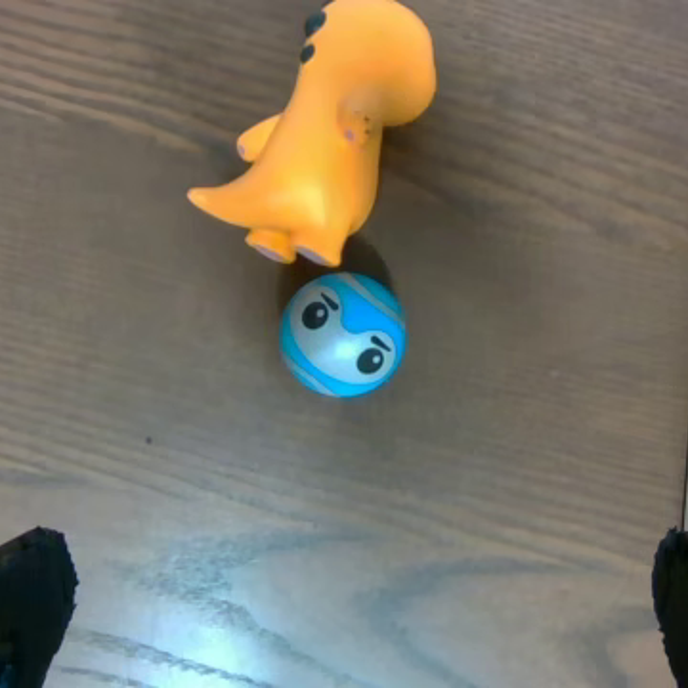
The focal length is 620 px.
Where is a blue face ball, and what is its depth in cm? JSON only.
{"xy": [344, 331], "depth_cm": 26.6}
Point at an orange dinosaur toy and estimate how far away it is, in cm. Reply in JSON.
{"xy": [302, 193], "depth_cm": 27.6}
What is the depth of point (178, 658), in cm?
29.9
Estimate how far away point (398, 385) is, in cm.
32.6
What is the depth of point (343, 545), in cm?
31.3
